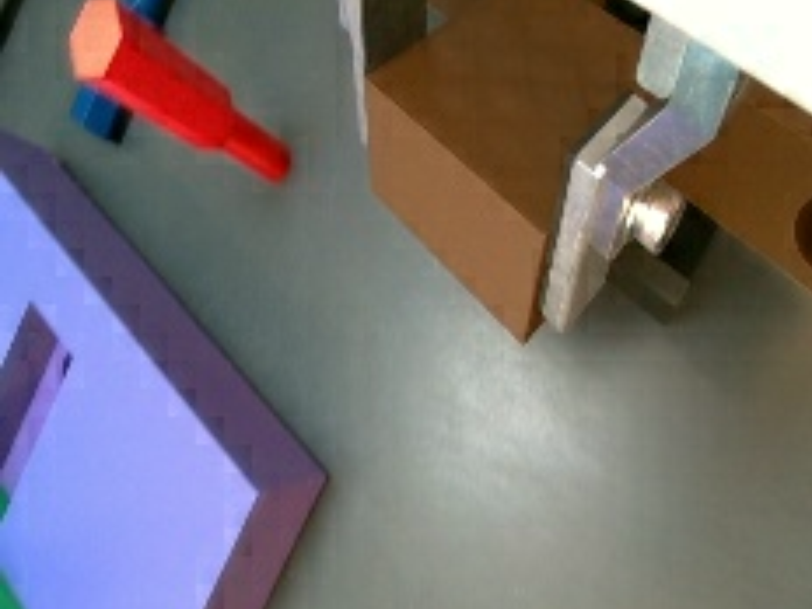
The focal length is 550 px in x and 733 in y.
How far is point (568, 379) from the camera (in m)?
0.22
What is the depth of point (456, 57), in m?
0.16
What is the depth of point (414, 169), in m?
0.15
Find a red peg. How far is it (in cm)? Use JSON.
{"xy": [120, 54], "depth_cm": 17.3}
